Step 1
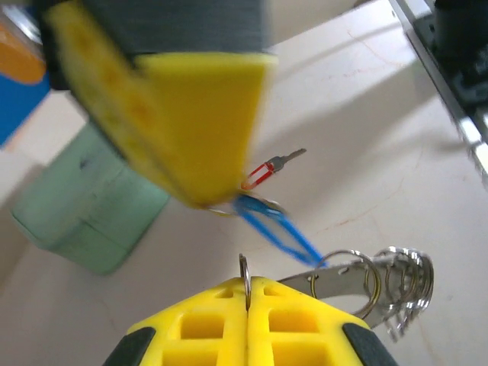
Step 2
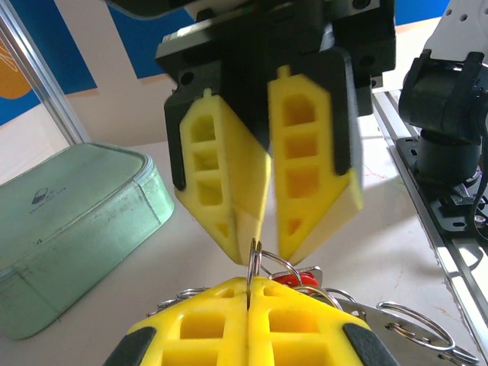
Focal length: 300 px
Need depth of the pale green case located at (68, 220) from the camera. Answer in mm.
339

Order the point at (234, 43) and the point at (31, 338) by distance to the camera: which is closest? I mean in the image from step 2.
point at (234, 43)

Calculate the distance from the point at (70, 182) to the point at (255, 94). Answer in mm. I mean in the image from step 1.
433

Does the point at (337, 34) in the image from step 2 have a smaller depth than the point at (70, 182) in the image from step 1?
Yes

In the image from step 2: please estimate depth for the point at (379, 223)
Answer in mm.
343

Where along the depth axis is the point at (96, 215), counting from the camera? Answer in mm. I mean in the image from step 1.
364

